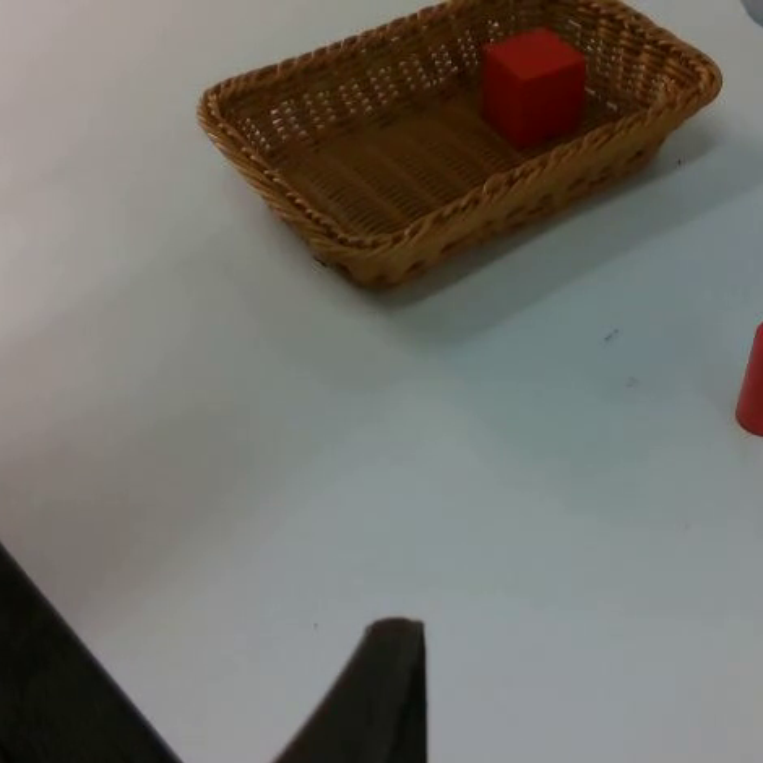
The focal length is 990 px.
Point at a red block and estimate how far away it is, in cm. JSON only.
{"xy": [534, 73], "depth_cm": 62.4}
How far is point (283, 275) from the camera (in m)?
0.60
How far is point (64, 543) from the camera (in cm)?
47.8
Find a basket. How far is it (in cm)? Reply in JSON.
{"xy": [361, 137], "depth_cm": 67.7}
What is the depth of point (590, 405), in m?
0.53
